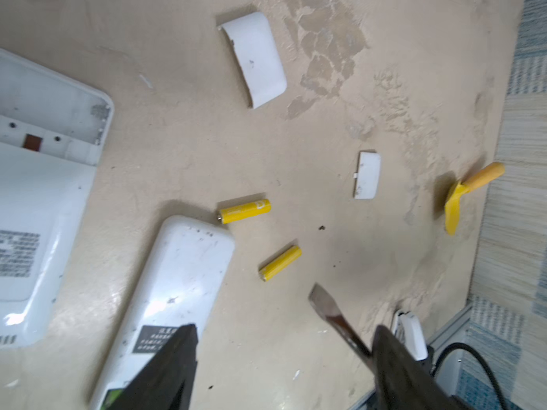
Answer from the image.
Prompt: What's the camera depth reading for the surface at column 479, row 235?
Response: approx. 59.8 cm

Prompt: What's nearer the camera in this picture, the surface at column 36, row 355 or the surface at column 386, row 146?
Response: the surface at column 36, row 355

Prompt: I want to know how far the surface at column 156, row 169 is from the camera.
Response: approx. 17.0 cm

